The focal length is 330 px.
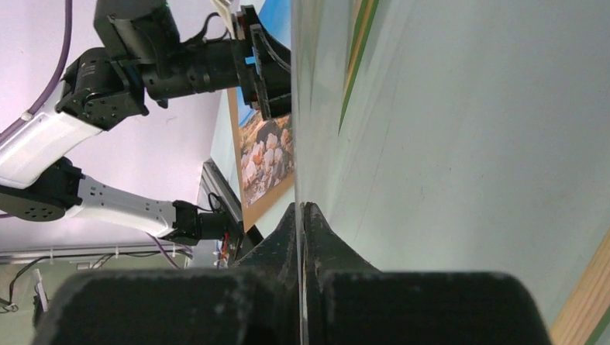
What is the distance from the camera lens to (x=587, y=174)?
205mm

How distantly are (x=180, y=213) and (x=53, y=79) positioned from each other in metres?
0.360

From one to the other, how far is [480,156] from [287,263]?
24.0 centimetres

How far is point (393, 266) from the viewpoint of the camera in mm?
339

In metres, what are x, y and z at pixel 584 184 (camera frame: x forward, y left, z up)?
(0.207, -0.176, -0.008)

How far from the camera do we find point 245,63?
1.161 ft

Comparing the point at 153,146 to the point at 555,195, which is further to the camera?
the point at 153,146

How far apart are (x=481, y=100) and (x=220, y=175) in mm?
714

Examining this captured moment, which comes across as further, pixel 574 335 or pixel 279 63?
pixel 279 63

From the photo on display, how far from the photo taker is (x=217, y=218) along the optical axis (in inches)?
29.78

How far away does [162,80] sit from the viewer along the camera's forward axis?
0.370m

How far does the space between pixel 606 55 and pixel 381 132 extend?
19.6cm

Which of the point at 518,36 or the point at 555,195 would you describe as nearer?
the point at 555,195

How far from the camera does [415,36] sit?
334 mm

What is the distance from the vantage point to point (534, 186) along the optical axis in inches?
9.11

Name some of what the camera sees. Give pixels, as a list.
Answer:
- thin clear pane (299, 95)

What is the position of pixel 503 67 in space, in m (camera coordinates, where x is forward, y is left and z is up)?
(0.255, -0.154, 0.082)

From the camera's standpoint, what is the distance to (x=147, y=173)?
0.977 metres
